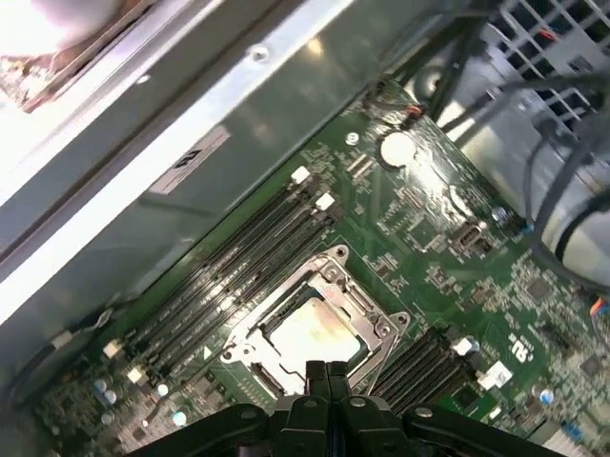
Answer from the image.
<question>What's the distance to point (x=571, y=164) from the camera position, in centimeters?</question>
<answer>17.0 centimeters, roughly.</answer>
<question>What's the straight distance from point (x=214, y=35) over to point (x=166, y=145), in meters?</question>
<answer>roughly 0.026 meters</answer>
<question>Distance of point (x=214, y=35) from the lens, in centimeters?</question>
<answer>Somewhere near 8.1 centimeters.</answer>
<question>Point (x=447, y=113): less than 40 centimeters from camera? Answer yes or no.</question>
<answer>yes</answer>
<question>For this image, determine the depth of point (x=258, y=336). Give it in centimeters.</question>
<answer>It's about 22.3 centimeters away.</answer>
